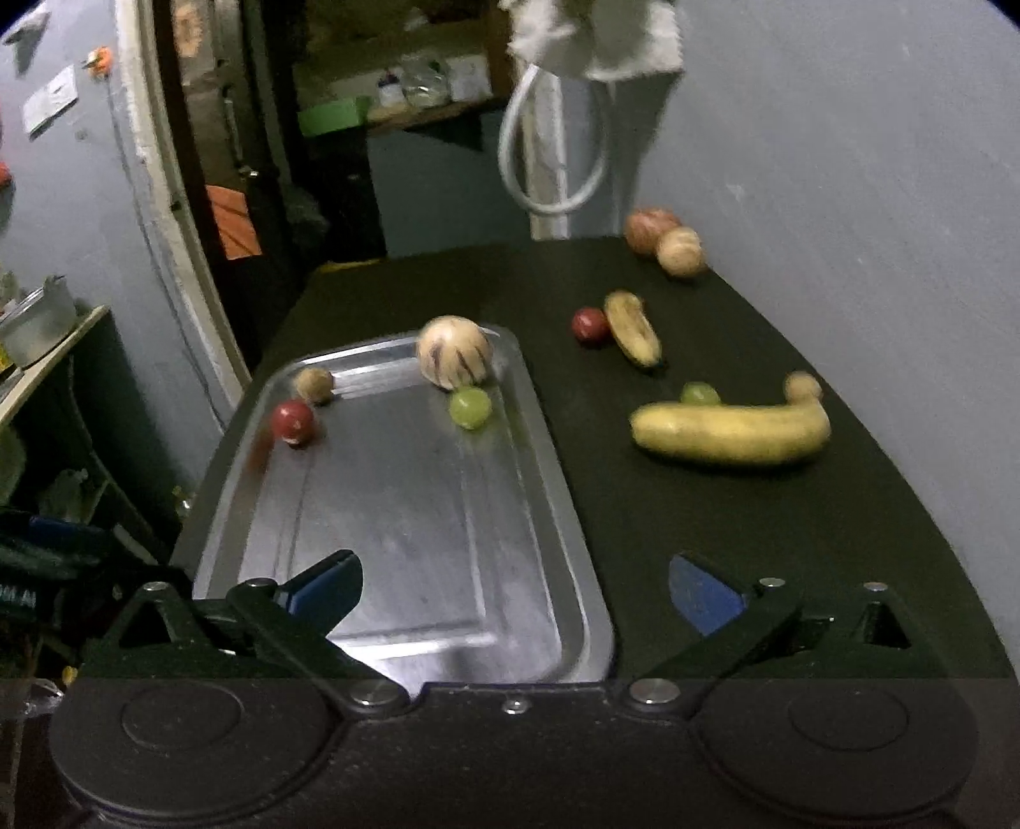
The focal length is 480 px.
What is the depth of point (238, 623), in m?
0.07
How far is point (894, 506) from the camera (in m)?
0.23
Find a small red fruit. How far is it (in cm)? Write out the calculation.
Position in the image: (590, 326)
Endpoints: (586, 307), (594, 346)
Span in pixels = sqrt((594 - 586)**2 + (346 - 307)**2) = 40 px
Actual span ~ 3.1 cm
Distance = focal length * actual span / span in pixels = 480 * 3.1 / 40 = 37.2 cm
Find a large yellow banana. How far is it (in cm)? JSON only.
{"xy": [730, 434], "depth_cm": 24.3}
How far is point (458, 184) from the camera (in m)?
1.07
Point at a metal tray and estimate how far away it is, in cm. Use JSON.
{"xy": [414, 542], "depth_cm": 24.5}
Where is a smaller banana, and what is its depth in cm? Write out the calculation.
Position in the image: (632, 329)
Endpoints: (614, 339), (650, 322)
Span in pixels = sqrt((650 - 614)**2 + (339 - 322)**2) = 40 px
Actual span ~ 3.0 cm
Distance = focal length * actual span / span in pixels = 480 * 3.0 / 40 = 36.0 cm
